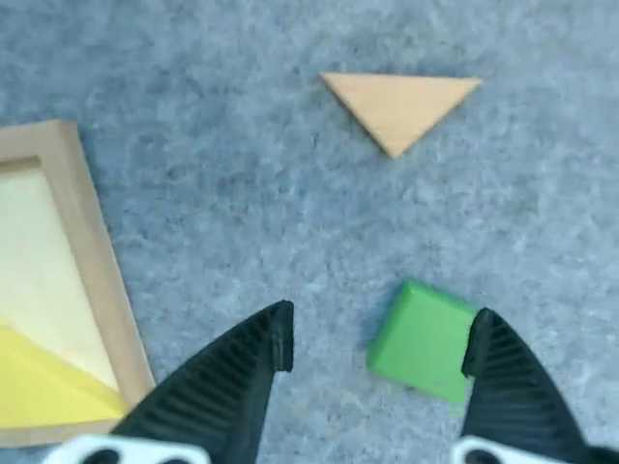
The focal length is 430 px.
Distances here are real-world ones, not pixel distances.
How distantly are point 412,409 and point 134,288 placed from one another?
0.380 ft

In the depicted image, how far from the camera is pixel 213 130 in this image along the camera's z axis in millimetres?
143

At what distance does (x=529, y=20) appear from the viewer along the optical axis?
5.11 inches

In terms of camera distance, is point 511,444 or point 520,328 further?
point 520,328

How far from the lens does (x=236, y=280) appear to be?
158 millimetres

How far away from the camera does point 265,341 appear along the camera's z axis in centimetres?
10.5

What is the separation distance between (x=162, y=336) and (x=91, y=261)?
39 mm

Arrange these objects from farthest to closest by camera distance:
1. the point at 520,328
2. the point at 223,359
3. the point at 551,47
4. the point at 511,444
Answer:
1. the point at 520,328
2. the point at 551,47
3. the point at 223,359
4. the point at 511,444

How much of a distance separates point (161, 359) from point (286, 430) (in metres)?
0.058

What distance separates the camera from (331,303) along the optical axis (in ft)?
0.522

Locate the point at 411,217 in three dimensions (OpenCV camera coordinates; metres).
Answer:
(0.031, -0.005, 0.148)

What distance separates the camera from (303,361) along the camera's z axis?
0.167m

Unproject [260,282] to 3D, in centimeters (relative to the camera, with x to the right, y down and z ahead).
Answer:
(-2.2, 1.8, 15.8)

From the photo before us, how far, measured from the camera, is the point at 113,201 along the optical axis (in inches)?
5.97

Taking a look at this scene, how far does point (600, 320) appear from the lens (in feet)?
0.513

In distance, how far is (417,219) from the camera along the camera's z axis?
14.8 cm

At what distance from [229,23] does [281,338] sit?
0.313 feet

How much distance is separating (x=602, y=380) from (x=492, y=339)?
0.093 m

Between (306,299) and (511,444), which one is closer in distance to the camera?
(511,444)

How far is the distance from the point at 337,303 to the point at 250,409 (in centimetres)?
7.5

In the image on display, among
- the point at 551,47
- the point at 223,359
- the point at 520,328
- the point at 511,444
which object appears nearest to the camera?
the point at 511,444

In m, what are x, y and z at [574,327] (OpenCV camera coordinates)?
(0.091, 0.034, 0.158)

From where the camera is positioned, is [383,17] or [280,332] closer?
[280,332]
